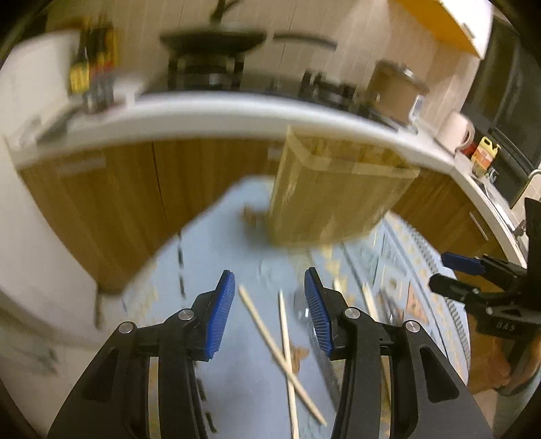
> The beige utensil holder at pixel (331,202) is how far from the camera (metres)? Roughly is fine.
0.22 metres.
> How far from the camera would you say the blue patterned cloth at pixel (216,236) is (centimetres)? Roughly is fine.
28 centimetres.
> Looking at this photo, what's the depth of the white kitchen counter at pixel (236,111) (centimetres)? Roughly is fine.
31 centimetres.
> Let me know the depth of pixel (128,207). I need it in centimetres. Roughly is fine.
41 centimetres.
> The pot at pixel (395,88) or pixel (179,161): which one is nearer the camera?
Pixel (179,161).
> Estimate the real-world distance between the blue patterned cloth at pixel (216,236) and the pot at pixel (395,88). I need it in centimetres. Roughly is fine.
85 centimetres.
